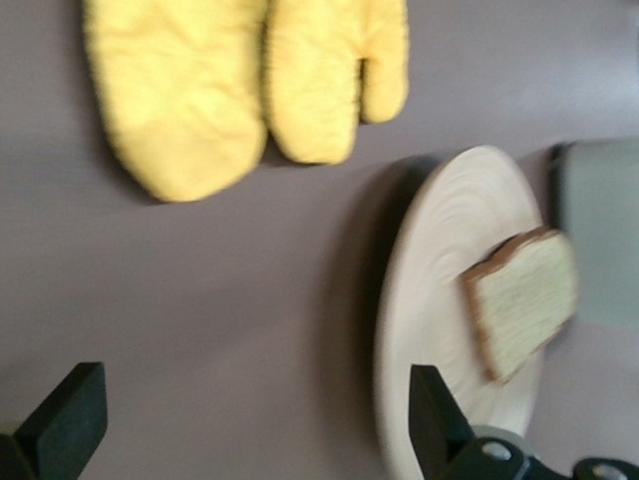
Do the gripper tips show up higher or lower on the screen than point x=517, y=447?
higher
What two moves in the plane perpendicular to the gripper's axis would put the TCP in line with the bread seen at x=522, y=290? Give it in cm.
right by 22.6cm, down by 4.9cm
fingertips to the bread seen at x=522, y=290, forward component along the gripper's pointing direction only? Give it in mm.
roughly 309mm
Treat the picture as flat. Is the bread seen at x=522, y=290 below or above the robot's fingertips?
above
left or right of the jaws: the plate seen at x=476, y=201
right
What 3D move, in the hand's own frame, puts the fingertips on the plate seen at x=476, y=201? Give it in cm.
right by 17.3cm, up by 3.6cm, forward by 29.0cm
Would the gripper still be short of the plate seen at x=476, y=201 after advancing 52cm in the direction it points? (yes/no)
no
